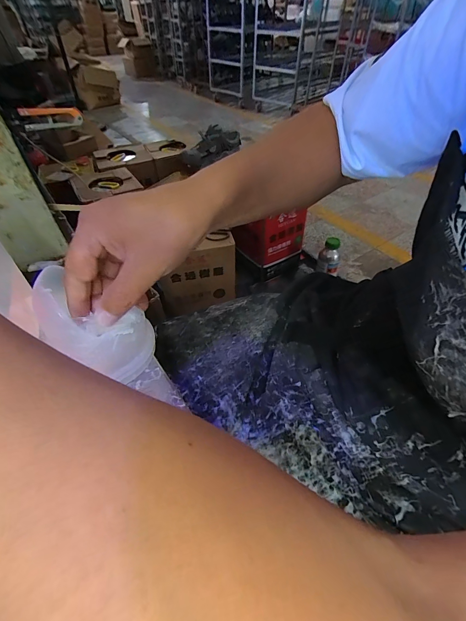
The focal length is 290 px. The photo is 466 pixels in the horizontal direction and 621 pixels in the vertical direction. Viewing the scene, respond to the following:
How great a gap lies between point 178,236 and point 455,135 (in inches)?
7.91

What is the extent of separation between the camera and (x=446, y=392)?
0.647ft

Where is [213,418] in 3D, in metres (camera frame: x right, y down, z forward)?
(-0.025, 0.141, 0.378)

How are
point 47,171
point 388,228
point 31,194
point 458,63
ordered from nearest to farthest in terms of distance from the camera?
point 458,63 < point 31,194 < point 47,171 < point 388,228

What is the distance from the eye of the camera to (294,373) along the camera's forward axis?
403 mm

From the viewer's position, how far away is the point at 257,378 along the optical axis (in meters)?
0.429

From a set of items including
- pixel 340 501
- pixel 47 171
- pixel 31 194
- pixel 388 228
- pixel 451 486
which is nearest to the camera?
pixel 451 486

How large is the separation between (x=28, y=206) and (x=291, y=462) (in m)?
0.456

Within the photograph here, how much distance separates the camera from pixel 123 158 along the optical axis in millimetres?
1366

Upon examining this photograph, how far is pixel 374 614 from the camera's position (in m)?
0.079

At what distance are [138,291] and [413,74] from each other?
0.272 m

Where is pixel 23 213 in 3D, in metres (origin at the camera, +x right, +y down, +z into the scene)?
(-0.263, -0.122, 0.366)

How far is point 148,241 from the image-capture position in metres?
0.208

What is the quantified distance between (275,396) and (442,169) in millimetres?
286

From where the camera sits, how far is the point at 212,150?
125.0 centimetres

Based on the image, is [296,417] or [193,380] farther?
[193,380]

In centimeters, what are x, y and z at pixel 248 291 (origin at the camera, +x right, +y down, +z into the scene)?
(7.1, -8.3, 130.1)

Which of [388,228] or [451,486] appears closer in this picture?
[451,486]

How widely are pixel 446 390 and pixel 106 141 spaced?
240.1cm

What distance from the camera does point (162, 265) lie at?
217mm

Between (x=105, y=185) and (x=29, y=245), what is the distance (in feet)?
3.039

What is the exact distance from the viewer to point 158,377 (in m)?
0.299
